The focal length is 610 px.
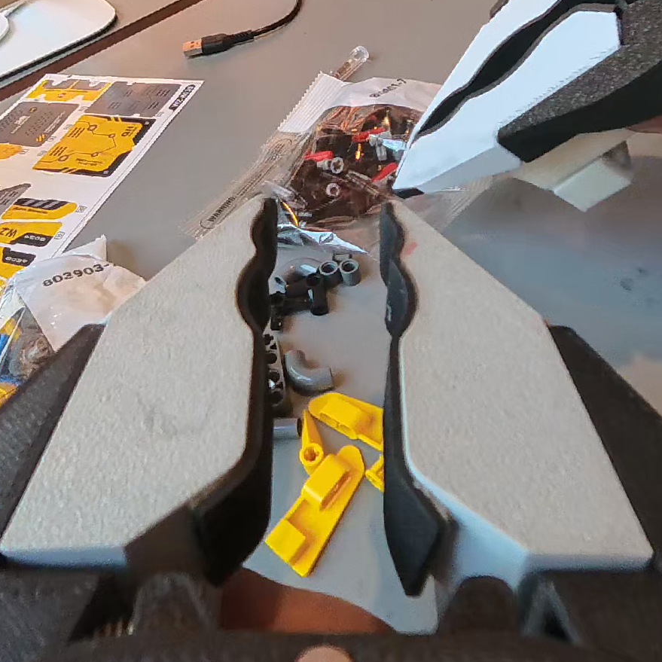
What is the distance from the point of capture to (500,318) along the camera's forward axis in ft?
0.315

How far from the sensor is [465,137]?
18.3 centimetres

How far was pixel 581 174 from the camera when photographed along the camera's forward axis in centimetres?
18.8

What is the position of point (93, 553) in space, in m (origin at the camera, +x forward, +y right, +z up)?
(0.067, -0.025, -0.022)

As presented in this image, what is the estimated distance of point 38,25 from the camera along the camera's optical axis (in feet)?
1.445

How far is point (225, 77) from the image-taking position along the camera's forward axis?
1.151 ft

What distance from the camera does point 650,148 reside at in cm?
25.2

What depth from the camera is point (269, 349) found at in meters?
0.218

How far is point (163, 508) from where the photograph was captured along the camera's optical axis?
70mm

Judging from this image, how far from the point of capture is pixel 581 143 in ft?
0.579
